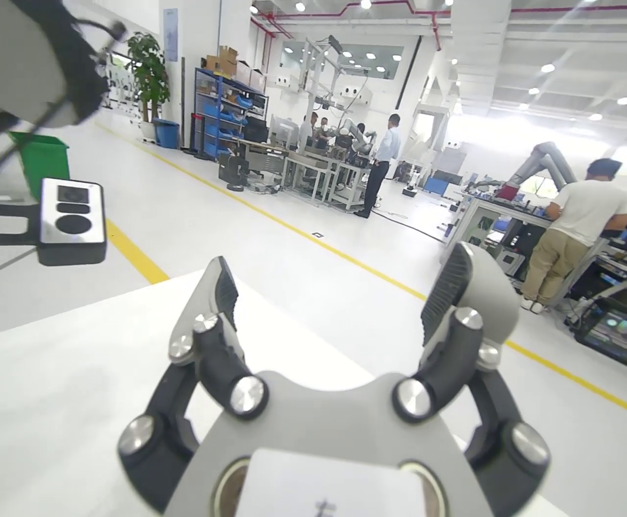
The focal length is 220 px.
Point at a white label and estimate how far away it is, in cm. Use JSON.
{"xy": [284, 483], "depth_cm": 4.2}
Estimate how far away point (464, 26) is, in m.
4.12
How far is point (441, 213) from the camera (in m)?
5.92
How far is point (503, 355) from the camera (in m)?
1.56
